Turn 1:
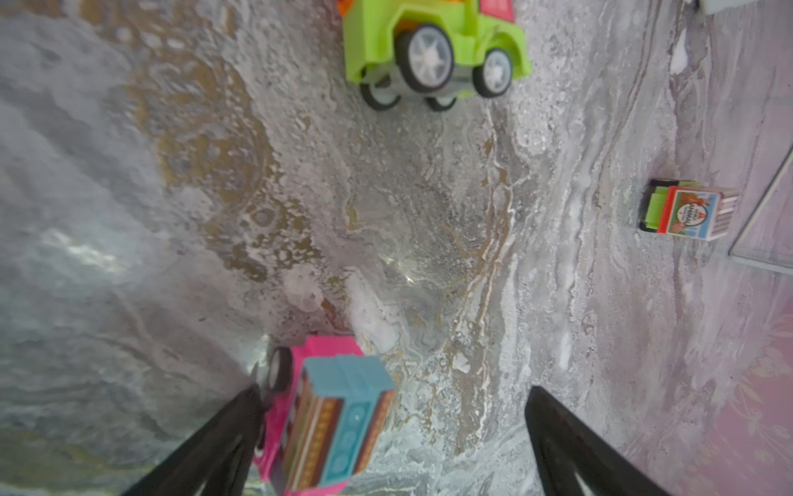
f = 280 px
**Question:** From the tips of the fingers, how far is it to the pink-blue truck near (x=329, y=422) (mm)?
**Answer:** about 28 millimetres

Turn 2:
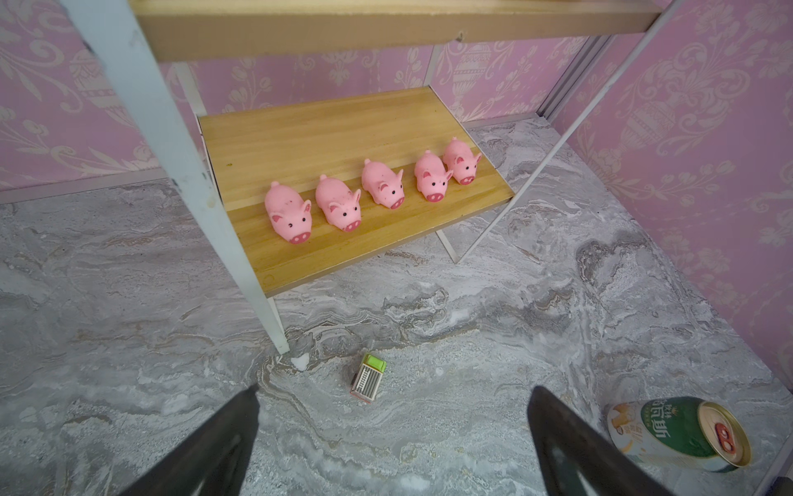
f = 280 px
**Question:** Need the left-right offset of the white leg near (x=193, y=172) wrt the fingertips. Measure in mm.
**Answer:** left by 73 millimetres

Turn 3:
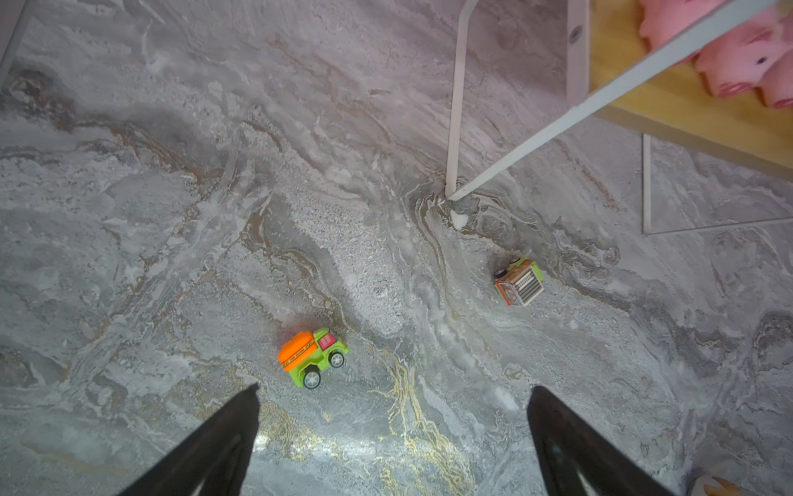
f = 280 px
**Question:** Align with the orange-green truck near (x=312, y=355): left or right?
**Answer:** left

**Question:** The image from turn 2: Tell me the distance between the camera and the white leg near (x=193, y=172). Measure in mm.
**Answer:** about 101 millimetres

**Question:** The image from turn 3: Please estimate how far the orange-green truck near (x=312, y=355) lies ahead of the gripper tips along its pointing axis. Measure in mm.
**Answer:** about 98 millimetres

